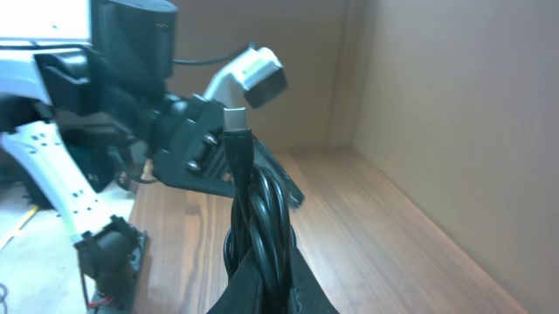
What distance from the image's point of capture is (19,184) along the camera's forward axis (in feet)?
7.264

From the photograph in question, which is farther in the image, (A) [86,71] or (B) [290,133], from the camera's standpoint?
(B) [290,133]

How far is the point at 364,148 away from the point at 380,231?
42.3 centimetres

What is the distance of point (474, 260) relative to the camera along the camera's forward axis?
0.658 m

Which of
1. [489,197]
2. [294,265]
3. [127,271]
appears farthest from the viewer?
[489,197]

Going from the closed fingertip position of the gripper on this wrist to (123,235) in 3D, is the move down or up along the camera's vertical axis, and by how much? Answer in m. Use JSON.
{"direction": "down", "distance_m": 0.102}

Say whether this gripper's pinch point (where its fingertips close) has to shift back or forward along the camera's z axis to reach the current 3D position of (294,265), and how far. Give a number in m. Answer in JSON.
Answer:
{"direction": "back", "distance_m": 0.020}

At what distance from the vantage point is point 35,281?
1476mm

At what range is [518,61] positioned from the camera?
535mm

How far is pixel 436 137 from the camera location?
29.30 inches

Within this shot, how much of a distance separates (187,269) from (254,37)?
2.311 feet

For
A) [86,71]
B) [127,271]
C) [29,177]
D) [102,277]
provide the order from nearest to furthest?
[86,71] < [29,177] < [102,277] < [127,271]

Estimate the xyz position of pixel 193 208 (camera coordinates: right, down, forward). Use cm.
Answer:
(-23.1, 14.3, 78.7)

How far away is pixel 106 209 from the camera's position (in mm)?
473

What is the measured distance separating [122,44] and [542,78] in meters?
0.660

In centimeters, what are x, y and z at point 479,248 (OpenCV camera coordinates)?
(47.2, 21.4, 65.3)

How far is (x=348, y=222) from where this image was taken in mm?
758

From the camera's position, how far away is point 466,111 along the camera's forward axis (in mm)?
650

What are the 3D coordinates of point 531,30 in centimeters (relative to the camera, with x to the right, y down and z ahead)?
(46.3, -23.0, 51.1)

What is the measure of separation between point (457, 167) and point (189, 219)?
688mm

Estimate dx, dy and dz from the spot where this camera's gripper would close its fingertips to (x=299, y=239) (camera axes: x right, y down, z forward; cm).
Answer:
(5.6, 17.0, 60.3)

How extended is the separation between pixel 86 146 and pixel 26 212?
59.1cm

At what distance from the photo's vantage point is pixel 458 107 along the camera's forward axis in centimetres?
67.2

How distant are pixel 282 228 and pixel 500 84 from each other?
2.259 feet

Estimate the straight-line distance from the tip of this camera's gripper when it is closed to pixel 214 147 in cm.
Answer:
12.1

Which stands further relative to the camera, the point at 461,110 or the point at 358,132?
the point at 358,132

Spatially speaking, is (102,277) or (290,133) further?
(290,133)
